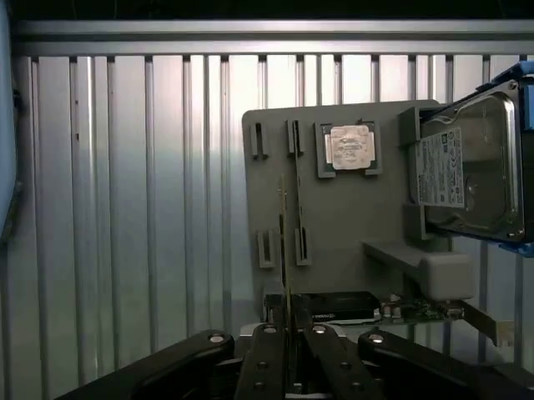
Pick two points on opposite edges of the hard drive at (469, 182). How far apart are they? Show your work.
Actual span ≈ 10.2 cm
Edges: (469, 97), (469, 235)
Apparent span = 235 − 97 = 138 px
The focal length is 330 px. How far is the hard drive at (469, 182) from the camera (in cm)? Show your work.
Depth = focal length × actual span / apparent span = 330 × 10.2 / 138 = 24.4 cm
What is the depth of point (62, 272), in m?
0.344
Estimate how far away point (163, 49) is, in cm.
34.3
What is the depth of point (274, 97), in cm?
34.5
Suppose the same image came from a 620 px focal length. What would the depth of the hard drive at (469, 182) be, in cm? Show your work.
Depth = focal length × actual span / apparent span = 620 × 10.2 / 138 = 45.8 cm
